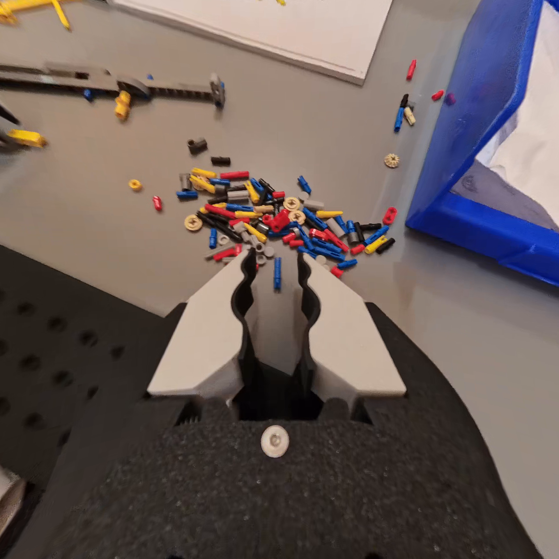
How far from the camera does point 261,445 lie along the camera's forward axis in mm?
49

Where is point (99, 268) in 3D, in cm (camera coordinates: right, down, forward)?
(-13.0, -0.8, 16.9)

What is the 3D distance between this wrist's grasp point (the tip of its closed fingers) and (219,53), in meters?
0.23

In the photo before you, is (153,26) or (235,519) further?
(153,26)

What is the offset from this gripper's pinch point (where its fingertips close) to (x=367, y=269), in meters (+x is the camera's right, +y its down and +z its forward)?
(0.068, 0.007, 0.027)

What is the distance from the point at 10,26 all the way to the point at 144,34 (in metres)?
0.12

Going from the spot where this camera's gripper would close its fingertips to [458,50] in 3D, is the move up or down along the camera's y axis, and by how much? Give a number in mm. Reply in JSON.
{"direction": "up", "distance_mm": 225}

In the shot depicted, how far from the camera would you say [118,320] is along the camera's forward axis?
0.475 ft

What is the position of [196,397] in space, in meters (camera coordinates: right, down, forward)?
(-0.022, 0.031, 0.062)

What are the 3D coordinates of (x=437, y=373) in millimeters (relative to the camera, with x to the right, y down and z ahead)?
(46, 27, 68)

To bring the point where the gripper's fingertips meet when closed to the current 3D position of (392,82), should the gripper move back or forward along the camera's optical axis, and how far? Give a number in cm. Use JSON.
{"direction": "forward", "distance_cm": 7.8}

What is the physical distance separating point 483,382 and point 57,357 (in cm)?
27.0

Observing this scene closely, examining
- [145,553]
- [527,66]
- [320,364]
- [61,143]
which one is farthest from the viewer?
[61,143]

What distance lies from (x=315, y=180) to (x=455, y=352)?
0.17 metres

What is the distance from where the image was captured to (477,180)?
18.0cm

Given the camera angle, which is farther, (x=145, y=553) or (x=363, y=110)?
(x=363, y=110)

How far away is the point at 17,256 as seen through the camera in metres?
0.16

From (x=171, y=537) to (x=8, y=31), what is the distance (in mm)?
412

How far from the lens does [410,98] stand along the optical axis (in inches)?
8.89

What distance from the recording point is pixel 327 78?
0.23 m

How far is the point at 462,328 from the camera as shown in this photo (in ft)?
0.56

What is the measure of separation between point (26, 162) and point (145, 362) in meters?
0.23

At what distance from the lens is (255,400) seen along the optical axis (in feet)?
0.45

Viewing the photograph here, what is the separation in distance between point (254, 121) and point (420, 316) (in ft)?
0.70

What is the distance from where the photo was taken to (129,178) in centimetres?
19.0

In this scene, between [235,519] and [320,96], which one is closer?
[235,519]

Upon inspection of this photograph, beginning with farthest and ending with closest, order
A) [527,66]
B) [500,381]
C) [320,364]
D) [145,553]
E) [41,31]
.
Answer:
[41,31] → [500,381] → [527,66] → [320,364] → [145,553]
